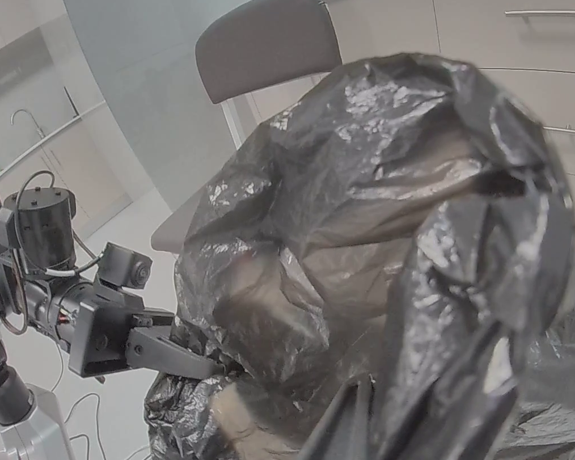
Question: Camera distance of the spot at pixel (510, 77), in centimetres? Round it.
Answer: Looks like 42 cm.

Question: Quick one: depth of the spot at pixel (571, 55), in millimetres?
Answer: Maybe 299 mm.

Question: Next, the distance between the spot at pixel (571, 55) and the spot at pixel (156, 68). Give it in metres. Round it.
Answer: Looks like 1.11 m.

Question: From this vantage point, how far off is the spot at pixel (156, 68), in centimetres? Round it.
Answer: Approximately 89 cm.

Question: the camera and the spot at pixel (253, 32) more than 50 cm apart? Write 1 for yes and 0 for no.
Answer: 1

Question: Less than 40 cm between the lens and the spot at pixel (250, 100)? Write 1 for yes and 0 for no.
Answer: 0

